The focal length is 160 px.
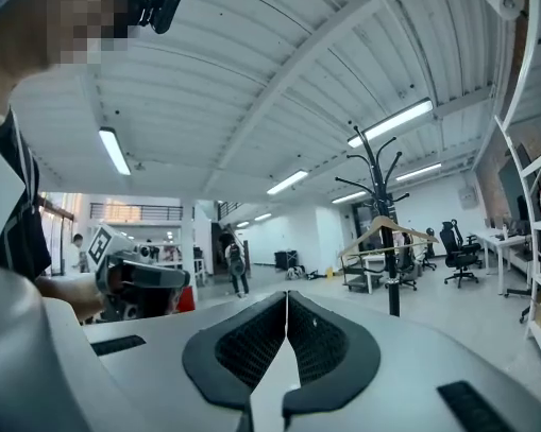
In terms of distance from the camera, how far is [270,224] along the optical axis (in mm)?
6230

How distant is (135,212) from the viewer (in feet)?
13.78

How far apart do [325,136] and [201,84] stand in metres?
2.01

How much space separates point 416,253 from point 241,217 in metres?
5.08

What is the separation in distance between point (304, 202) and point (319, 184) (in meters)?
0.89

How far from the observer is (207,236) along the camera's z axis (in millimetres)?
5211

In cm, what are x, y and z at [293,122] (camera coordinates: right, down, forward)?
(32.7, -138.3, 214.4)

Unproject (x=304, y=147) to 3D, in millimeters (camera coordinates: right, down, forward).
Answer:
(617, -1286, 2781)

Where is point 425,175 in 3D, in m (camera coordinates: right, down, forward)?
(5.005, -1.334, 3.761)

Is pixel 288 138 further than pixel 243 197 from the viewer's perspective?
No

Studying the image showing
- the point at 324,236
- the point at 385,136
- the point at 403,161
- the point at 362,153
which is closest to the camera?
the point at 385,136

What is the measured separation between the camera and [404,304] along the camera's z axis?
187.0 centimetres

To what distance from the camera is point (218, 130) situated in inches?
86.99

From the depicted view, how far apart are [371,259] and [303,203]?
300.1 cm

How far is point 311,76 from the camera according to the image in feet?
4.54

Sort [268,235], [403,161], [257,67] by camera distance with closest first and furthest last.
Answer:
[257,67] < [403,161] < [268,235]

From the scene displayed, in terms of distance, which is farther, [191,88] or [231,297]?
[231,297]

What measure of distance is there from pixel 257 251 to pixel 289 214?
218.1 cm

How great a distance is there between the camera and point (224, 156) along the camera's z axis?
261.0 centimetres

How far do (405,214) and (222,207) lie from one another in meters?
6.75

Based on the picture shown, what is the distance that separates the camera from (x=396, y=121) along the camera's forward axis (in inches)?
57.38

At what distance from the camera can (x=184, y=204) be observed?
13.061ft

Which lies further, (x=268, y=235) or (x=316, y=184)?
(x=268, y=235)
